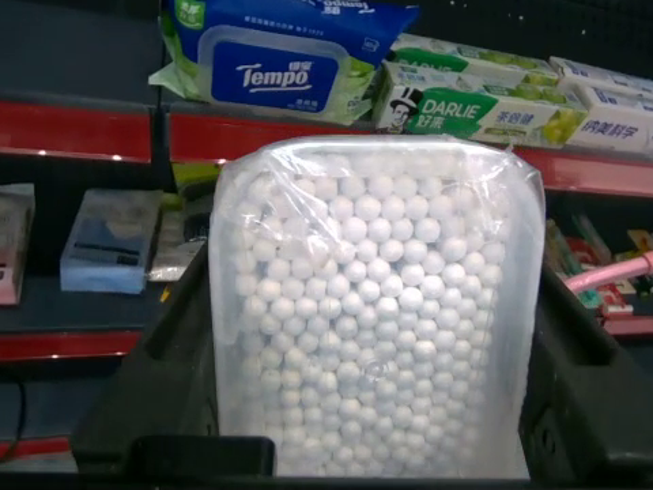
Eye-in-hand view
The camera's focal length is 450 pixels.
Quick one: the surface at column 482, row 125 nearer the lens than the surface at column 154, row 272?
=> yep
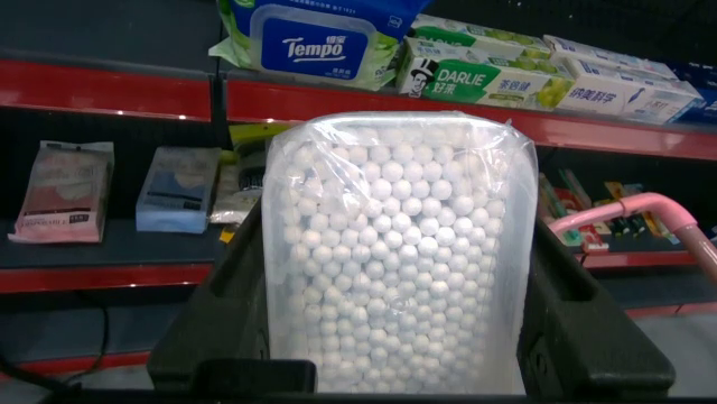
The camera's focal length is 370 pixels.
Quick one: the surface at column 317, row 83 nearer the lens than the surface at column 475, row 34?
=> yep
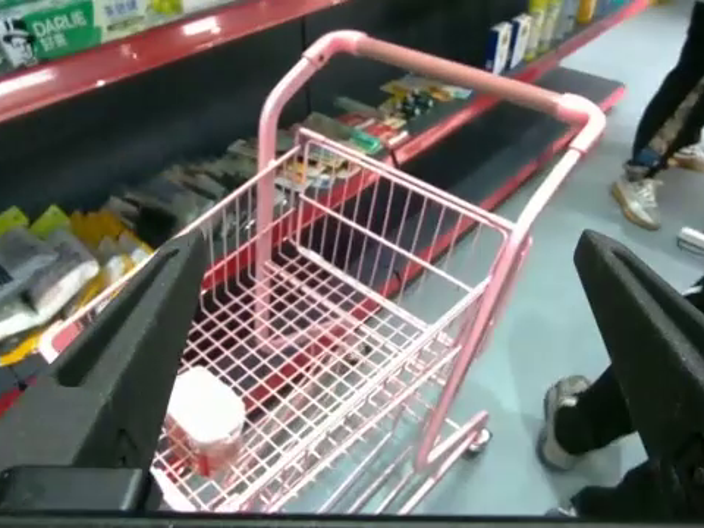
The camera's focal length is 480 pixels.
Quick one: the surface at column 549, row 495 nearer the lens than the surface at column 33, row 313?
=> nope
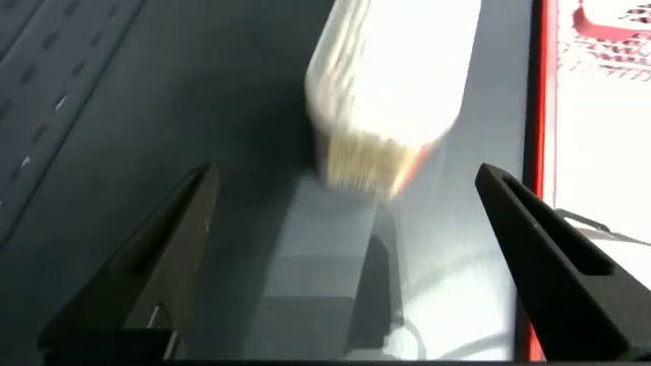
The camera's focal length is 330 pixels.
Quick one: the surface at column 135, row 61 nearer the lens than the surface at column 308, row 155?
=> nope
